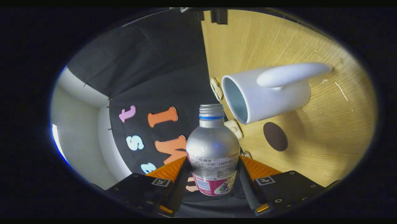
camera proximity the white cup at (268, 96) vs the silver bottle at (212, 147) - The white cup
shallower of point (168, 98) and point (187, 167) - Point (187, 167)
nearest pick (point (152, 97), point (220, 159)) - Point (220, 159)
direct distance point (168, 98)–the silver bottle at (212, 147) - 73.9 cm
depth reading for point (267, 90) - 7.0 cm
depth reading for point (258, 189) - 5.2 cm
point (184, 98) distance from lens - 77.9 cm
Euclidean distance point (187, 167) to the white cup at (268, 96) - 12.5 cm
